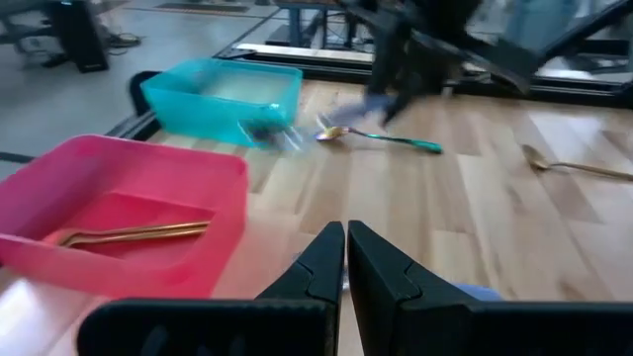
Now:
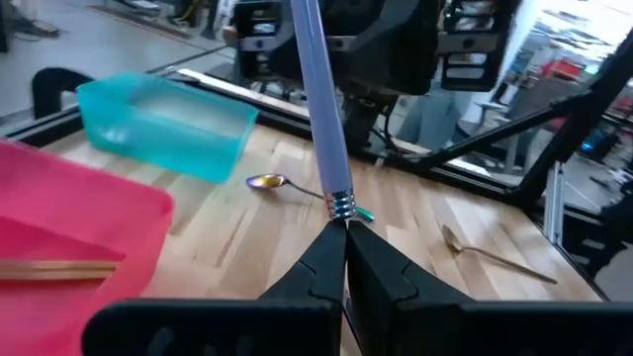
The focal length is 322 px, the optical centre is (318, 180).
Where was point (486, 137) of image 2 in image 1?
[577, 34]
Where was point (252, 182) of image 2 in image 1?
[318, 136]
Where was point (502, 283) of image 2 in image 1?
[602, 196]
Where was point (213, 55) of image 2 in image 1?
[270, 21]
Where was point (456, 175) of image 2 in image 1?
[543, 87]
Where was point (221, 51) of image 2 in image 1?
[276, 15]
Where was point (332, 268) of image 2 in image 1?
on the gripper
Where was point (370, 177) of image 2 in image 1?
[438, 109]
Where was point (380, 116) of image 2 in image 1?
[441, 43]
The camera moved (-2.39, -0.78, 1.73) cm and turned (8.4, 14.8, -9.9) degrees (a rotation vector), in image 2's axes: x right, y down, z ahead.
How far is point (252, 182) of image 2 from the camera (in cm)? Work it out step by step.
Same point in image 1: (318, 136)
Lens distortion: small
Corrected for the turn = (318, 136) rotated by (-8.4, -14.8, 9.9) degrees = (237, 176)
Disparity in x = 237 − 252 = -15 px
Pixels from centre = 237 − 318 = -81 px
Depth = (focal length × move right − pixels from centre × move ahead) / disparity = (322 × (-2.39) − (-81) × 1.73) / (-15) = (-769.58 − (-140.13)) / (-15) = -629.45 / (-15) = 42.0 cm
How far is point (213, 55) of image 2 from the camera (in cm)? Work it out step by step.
Same point in image 1: (270, 21)
Lens distortion: small
Corrected for the turn = (270, 21) rotated by (-8.4, -14.8, 9.9) degrees = (211, 55)
Disparity in x = 211 − 213 = -2 px, too small to triangulate
Depth ≈ 403.2 cm
